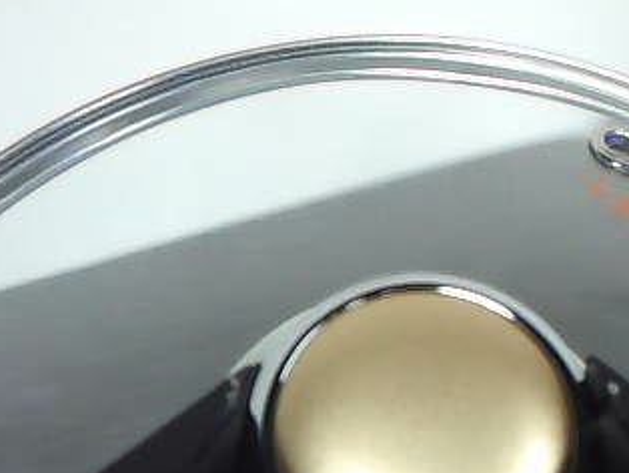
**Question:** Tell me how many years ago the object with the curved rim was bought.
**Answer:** I can't tell from the photo when it was bought.

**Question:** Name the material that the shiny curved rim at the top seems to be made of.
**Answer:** Polished metal

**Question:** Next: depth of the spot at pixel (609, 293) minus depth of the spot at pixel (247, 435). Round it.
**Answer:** 54 cm

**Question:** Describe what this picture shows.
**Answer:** A close-up of what looks like a clear lid with a shiny curved rim, a round gold-coloured centre piece with black parts on either side, and a grey and white background.

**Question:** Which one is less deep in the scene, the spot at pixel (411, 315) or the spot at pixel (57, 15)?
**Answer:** the spot at pixel (411, 315)

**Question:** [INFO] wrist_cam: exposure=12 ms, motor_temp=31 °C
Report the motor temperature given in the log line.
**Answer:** 31 °C

